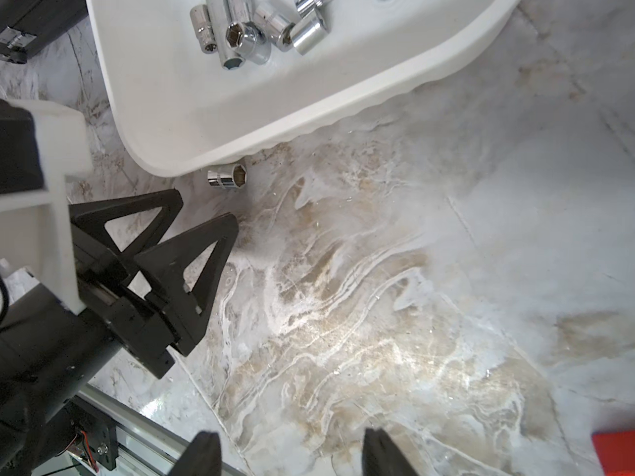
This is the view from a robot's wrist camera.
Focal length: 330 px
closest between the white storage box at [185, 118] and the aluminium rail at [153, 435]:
white storage box
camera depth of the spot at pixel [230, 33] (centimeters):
22.2
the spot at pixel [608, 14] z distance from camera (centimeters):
16.0
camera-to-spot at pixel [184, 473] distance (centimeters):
7.1
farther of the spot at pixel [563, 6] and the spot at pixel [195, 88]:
spot at pixel [195, 88]
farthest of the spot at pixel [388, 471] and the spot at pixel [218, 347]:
spot at pixel [218, 347]
